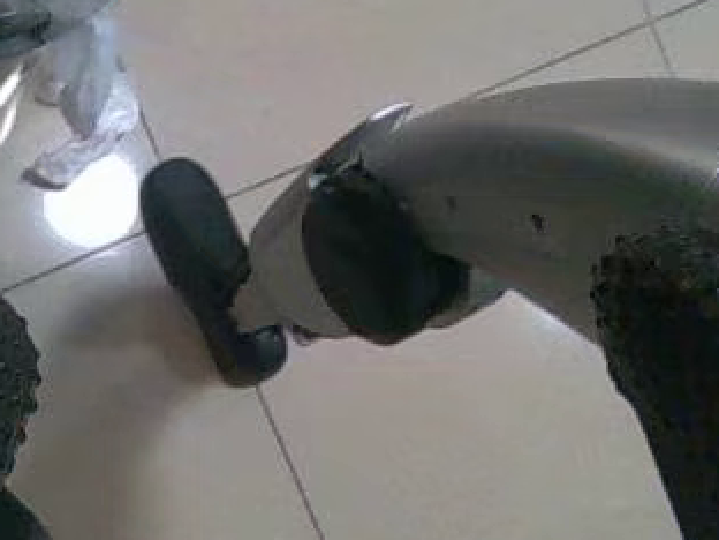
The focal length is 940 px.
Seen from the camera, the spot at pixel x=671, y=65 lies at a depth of thirty-six inches.
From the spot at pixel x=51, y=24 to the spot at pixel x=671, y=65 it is twenty-six inches.
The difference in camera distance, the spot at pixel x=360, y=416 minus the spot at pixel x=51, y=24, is twelve inches.
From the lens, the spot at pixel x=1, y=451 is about four inches away.
